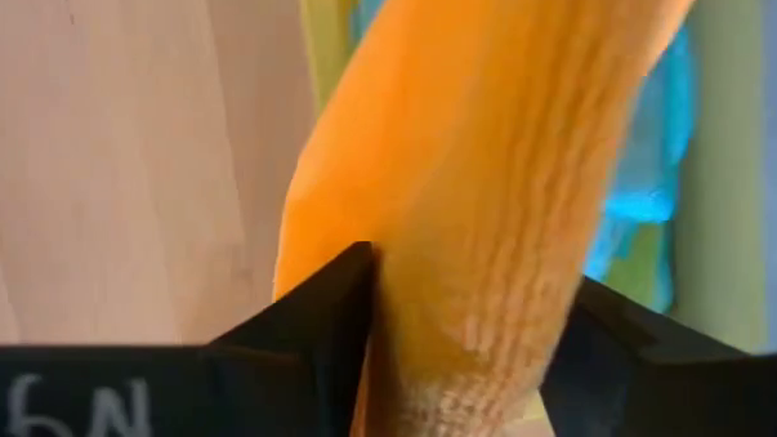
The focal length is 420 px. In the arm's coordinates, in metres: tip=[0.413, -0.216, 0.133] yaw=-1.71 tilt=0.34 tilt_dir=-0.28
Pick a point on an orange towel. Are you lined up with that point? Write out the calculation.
Orange towel: pixel (490, 192)
Where the gripper would land: (439, 277)
Gap right in the image ≈ 0.003 m
Gap up in the image ≈ 0.022 m
Image right, in the arm's axes = (cos(yaw), sin(yaw)) = (cos(-1.71), sin(-1.71)) = (-0.139, -0.990)
Image up, in the arm's axes = (-sin(yaw), cos(yaw)) = (0.990, -0.139)
Move = gap right × image right + gap up × image up = 0.003 × (-0.139, -0.990) + 0.022 × (0.990, -0.139) = (0.021, -0.006) m
New position = tip + move = (0.413, -0.216) + (0.021, -0.006) = (0.434, -0.222) m
Distance to move = √(0.021² + (-0.006)²) = 0.022 m
Lined up (within 0.02 m)? 0.022 ≥ 0.02, so no
